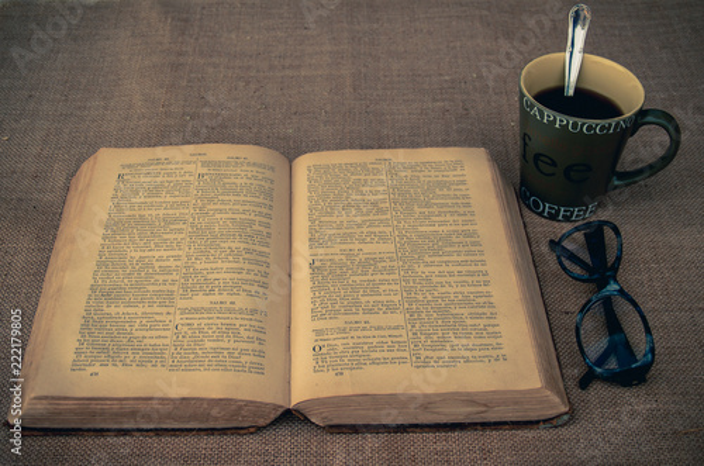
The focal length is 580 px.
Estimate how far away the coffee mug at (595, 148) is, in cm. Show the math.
Edge pixels: (584, 54), (584, 218)
True span across the view ≈ 15.9 cm
Span in the image = 218 - 54 = 164 px
Depth = focal length · true span / span in the image = 580 · 15.9 / 164 = 56.2 cm
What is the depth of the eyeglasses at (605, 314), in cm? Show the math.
Edge pixels: (587, 221), (623, 386)
True span across the view ≈ 15.3 cm
Span in the image = √((623 - 587)² + (386 - 221)²) = 169 px
Depth = focal length · true span / span in the image = 580 · 15.3 / 169 = 52.5 cm
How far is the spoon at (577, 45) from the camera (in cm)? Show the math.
Edge pixels: (581, 4), (573, 96)
True span across the view ≈ 8.8 cm
Span in the image = √((581 - 573)² + (96 - 4)²) = 92 px
Depth = focal length · true span / span in the image = 580 · 8.8 / 92 = 55.5 cm
